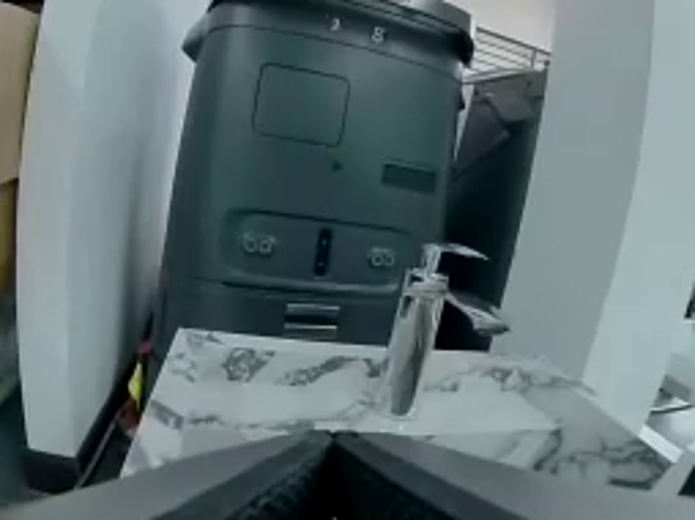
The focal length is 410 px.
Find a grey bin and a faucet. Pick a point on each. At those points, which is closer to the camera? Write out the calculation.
Grey bin: pixel (326, 179), depth ≈ 72.0 cm
Faucet: pixel (422, 335), depth ≈ 37.5 cm
Comparison: 37.5 < 72.0
Closer: faucet
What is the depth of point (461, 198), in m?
1.16
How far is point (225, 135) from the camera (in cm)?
68.3
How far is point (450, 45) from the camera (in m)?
0.75
